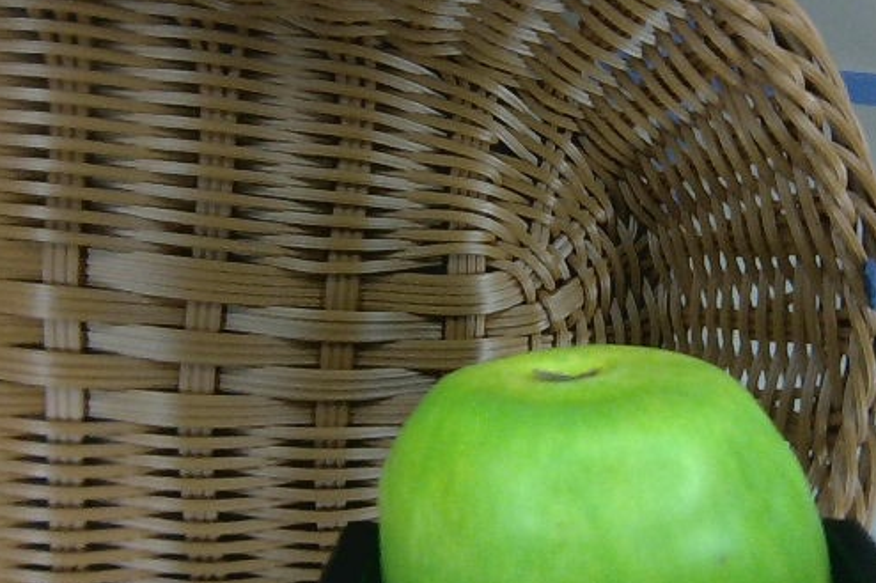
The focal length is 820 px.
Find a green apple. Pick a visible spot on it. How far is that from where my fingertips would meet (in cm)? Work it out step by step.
Where the fingertips would meet: pixel (596, 551), depth ≈ 16.0 cm
Green apple: pixel (602, 523), depth ≈ 12.8 cm
Forward = object depth - fingertip depth = 12.8 - 16.0 = -3.2 cm
Right of the fingertips ≈ -0.1 cm
Down from the fingertips ≈ -1.6 cm
Total distance = √(forward² + right² + down²) = √((-3.2)² + (-0.1)² + (-1.6)²) = 3.6 cm
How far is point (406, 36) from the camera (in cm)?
21.5
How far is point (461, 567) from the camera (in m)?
0.13
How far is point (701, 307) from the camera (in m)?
0.23
